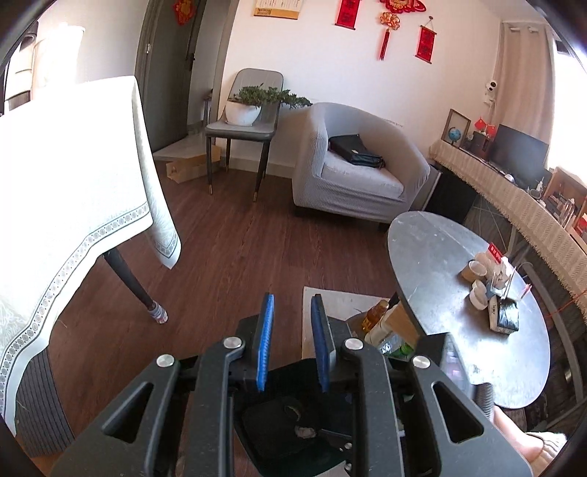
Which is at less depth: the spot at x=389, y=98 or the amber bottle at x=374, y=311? the amber bottle at x=374, y=311
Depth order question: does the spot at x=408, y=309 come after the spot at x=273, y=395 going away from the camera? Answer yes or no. no
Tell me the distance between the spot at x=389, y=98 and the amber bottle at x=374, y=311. roughly 151 centimeters
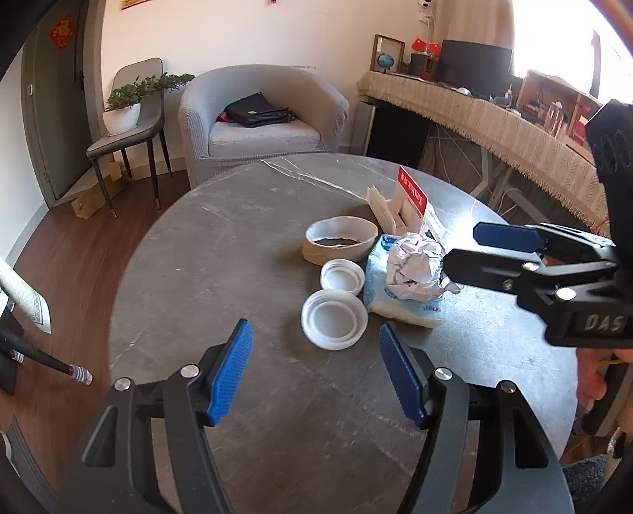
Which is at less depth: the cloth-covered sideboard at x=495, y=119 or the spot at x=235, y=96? the cloth-covered sideboard at x=495, y=119
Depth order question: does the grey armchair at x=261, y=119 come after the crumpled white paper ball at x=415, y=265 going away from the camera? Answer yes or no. yes
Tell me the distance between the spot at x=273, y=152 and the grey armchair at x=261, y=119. roughly 22 centimeters
